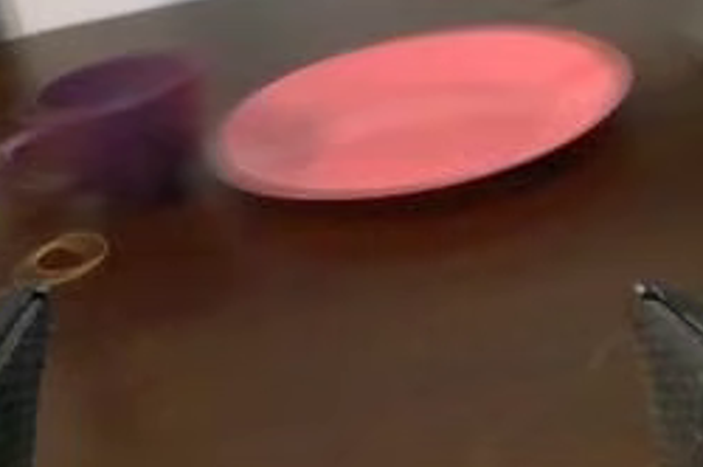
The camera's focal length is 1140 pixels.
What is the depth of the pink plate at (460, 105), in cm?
52.3
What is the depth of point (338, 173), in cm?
51.3
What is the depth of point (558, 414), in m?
0.32
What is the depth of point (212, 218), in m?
0.51
